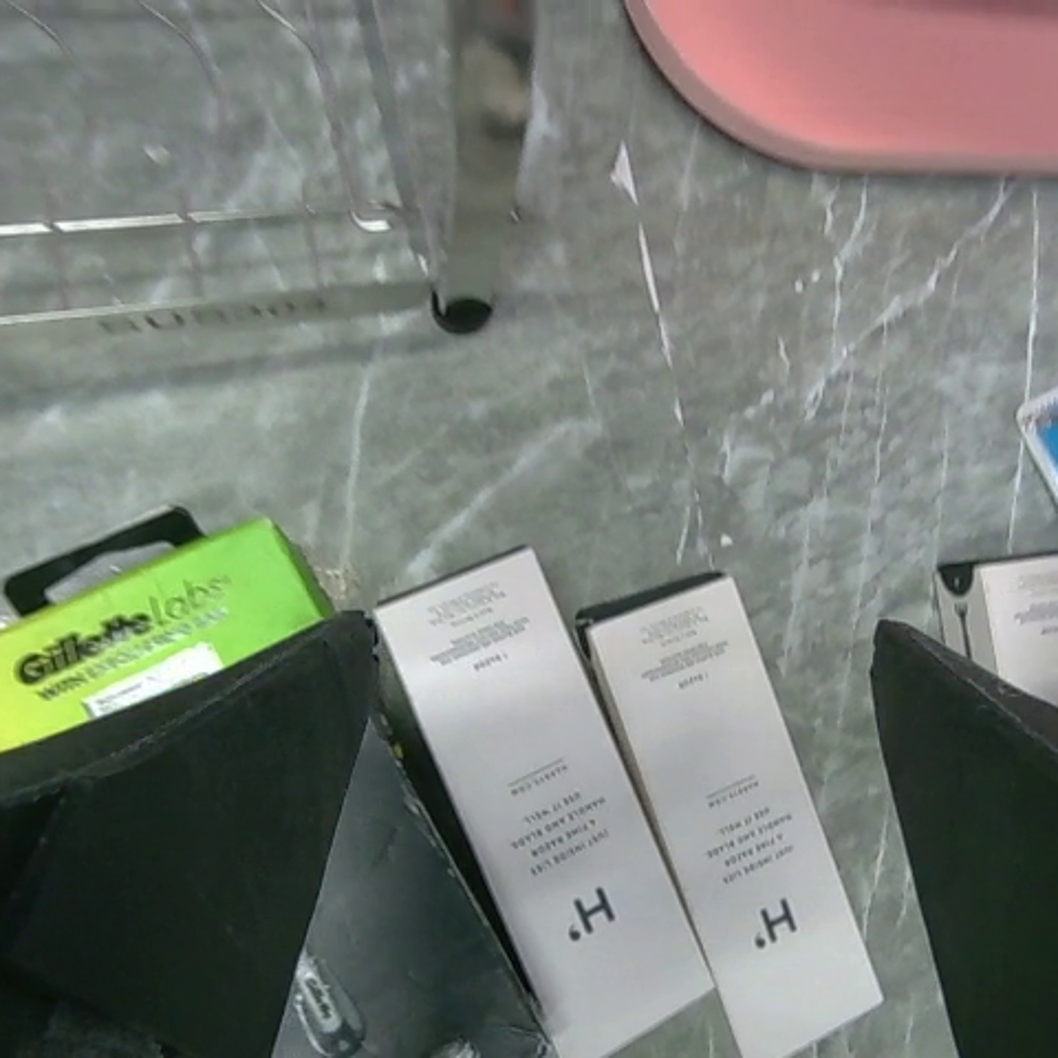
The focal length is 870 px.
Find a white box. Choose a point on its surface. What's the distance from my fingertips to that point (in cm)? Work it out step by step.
Where the fingertips would meet: pixel (621, 637), depth ≈ 14.9 cm
White box: pixel (510, 717), depth ≈ 28.5 cm
Forward = object depth − fingertip depth = 28.5 − 14.9 = 13.6 cm
Right of the fingertips ≈ -4.2 cm
Down from the fingertips ≈ 4.3 cm
Total distance = √(forward² + right² + down²) = √(13.6² + (-4.2)² + 4.3²) = 14.9 cm
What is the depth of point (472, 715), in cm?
28.2
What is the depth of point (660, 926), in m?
0.291
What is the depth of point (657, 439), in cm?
35.2
